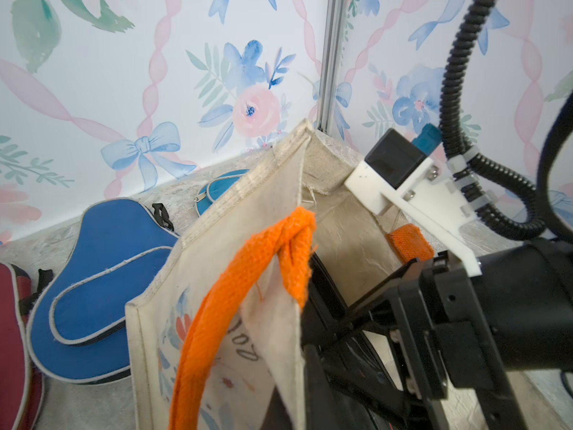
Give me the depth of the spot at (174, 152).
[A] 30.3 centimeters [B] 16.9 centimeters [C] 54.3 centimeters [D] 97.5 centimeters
[C]

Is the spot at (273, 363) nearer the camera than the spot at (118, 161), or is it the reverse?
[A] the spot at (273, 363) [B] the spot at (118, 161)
[A]

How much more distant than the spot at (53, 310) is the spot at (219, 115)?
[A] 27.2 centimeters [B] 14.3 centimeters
[A]

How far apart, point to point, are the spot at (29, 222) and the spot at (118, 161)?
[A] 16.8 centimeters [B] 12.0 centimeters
[A]

